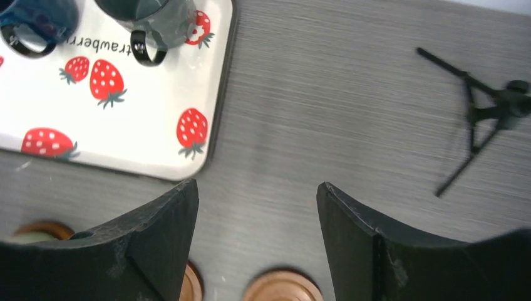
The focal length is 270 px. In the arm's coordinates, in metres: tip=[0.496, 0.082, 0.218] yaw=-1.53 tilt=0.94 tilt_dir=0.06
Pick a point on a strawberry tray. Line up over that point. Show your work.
Strawberry tray: at (143, 132)
Spot straight below the gripper: (263, 177)
Offset right in the image ~ -0.157 m
Offset up in the image ~ 0.060 m
Image right, in the arm's axes = (cos(yaw), sin(yaw)) = (cos(-1.53), sin(-1.53)) = (0.041, -0.999)
Image up, in the arm's axes = (-sin(yaw), cos(yaw)) = (0.999, 0.041)
Move = offset right * image right + offset up * image up = -0.157 * (0.041, -0.999) + 0.060 * (0.999, 0.041) = (0.054, 0.159) m
Goal = tip + move = (0.496, 0.082) + (0.054, 0.159) = (0.550, 0.241) m
Length of the move = sqrt(0.054**2 + 0.159**2) = 0.168 m
Lined up already (within 0.02 m)? 0.168 >= 0.02, so no
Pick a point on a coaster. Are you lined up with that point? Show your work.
Coaster: at (282, 285)
Spot straight below the gripper: (263, 177)
Offset right in the image ~ 0.025 m
Offset up in the image ~ -0.134 m
Image right, in the arm's axes = (cos(yaw), sin(yaw)) = (cos(-1.53), sin(-1.53)) = (0.041, -0.999)
Image up, in the arm's axes = (-sin(yaw), cos(yaw)) = (0.999, 0.041)
Move = offset right * image right + offset up * image up = 0.025 * (0.041, -0.999) + (-0.134) * (0.999, 0.041) = (-0.133, -0.030) m
Goal = tip + move = (0.496, 0.082) + (-0.133, -0.030) = (0.363, 0.052) m
Length of the move = sqrt((-0.133)**2 + (-0.030)**2) = 0.136 m
Lined up (within 0.02 m)? 0.136 >= 0.02, so no
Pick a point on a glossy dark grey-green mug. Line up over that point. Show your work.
Glossy dark grey-green mug: at (157, 20)
Spot straight below the gripper: (263, 177)
Offset right in the image ~ -0.107 m
Offset up in the image ~ 0.165 m
Image right, in the arm's axes = (cos(yaw), sin(yaw)) = (cos(-1.53), sin(-1.53)) = (0.041, -0.999)
Image up, in the arm's axes = (-sin(yaw), cos(yaw)) = (0.999, 0.041)
Move = offset right * image right + offset up * image up = -0.107 * (0.041, -0.999) + 0.165 * (0.999, 0.041) = (0.160, 0.114) m
Goal = tip + move = (0.496, 0.082) + (0.160, 0.114) = (0.656, 0.196) m
Length of the move = sqrt(0.160**2 + 0.114**2) = 0.196 m
Lined up already (within 0.02 m)? 0.196 >= 0.02, so no
